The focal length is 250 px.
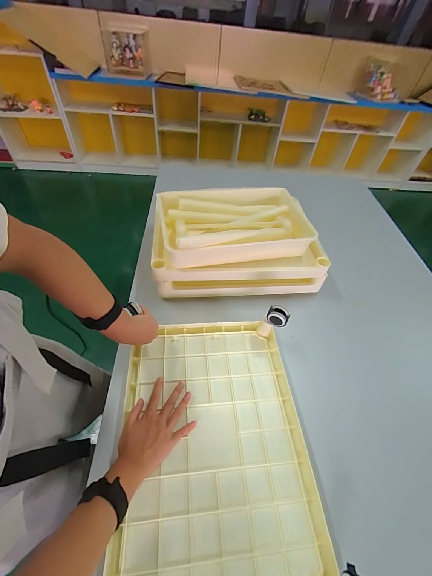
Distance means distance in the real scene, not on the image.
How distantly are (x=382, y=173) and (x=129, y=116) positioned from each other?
2345 millimetres

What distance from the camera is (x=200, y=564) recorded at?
377 millimetres

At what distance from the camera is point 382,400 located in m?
0.78

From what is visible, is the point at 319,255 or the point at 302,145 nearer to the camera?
the point at 319,255

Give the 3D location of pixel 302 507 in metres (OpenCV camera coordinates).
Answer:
(0.147, 0.373, 0.425)

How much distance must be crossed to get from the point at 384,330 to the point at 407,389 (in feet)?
0.61

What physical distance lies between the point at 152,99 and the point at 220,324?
2172 mm

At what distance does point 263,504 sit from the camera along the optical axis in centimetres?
42.4

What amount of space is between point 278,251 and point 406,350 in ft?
1.78

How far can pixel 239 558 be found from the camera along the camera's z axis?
0.38 m

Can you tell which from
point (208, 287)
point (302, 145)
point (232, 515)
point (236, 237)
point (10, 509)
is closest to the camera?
point (10, 509)

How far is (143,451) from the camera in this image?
424mm

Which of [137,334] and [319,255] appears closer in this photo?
[137,334]

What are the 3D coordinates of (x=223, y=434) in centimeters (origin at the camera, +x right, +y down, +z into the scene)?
(1.5, 28.1, 48.1)

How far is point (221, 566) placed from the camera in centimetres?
37.8

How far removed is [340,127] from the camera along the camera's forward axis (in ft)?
6.86

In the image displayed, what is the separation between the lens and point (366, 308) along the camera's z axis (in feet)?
2.76

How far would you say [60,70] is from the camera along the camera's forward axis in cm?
187.2

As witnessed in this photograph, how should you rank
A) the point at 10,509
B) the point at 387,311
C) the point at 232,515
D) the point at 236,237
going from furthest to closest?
the point at 387,311 → the point at 236,237 → the point at 232,515 → the point at 10,509

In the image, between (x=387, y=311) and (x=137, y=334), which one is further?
(x=387, y=311)

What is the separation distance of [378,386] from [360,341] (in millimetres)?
142

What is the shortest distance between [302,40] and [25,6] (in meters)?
1.83

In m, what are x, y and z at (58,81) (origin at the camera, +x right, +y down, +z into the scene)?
(-1.246, -1.634, 1.988)
